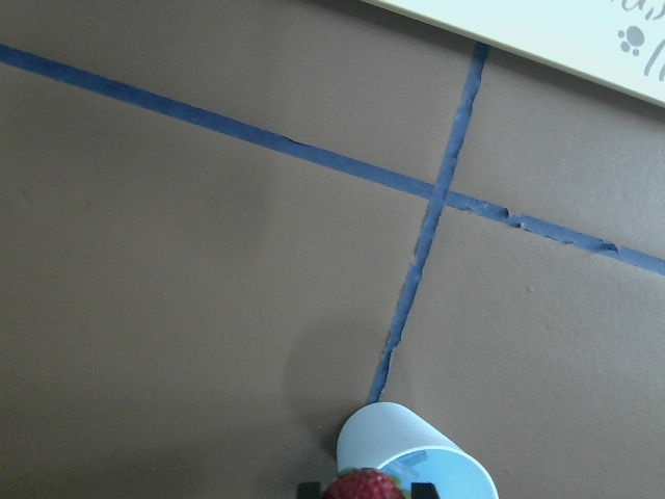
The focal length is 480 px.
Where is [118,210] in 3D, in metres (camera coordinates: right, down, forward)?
(-0.123, -0.024, 0.279)

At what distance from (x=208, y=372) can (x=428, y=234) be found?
161 millimetres

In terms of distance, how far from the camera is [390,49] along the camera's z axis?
0.966 feet

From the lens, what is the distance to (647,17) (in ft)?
1.042

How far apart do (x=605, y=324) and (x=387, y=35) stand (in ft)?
0.789

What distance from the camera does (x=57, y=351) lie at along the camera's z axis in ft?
0.916

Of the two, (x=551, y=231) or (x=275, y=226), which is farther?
(x=551, y=231)

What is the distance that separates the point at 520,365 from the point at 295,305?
156mm

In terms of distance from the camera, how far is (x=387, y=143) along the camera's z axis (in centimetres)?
29.9

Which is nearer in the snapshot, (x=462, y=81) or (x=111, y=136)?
(x=111, y=136)

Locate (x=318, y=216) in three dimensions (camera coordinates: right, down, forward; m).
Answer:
(-0.009, -0.022, 0.296)

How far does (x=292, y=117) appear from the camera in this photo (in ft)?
0.948

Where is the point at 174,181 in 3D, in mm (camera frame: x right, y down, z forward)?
(-93, -41, 282)

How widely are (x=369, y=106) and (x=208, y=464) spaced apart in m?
0.240

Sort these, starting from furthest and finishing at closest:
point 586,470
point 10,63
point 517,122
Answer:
point 586,470, point 517,122, point 10,63

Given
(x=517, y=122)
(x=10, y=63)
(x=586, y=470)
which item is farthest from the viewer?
(x=586, y=470)

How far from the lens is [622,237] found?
328 millimetres

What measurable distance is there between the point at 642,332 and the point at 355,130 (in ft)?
0.799

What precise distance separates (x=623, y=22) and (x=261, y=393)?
0.335m

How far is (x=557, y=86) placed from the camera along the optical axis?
1.026ft

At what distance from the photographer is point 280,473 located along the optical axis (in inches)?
11.97

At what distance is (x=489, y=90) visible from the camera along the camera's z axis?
1.004ft

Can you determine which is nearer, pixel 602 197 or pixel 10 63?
pixel 10 63
